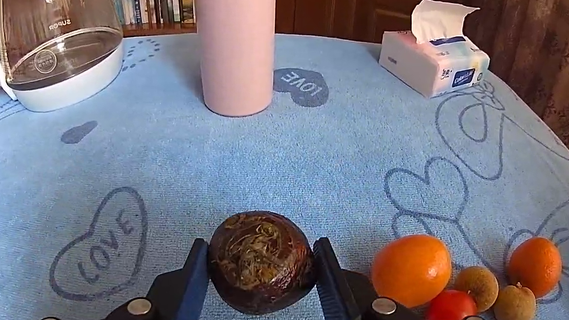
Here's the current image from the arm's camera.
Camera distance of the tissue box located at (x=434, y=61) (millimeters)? 284 mm
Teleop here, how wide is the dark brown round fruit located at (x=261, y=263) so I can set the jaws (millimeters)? 39 mm
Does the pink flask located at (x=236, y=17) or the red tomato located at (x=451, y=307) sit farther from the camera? the pink flask
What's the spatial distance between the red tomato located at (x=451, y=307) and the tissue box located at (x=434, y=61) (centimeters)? 25.8 cm
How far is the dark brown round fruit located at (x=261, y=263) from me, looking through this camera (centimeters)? 10.4 cm
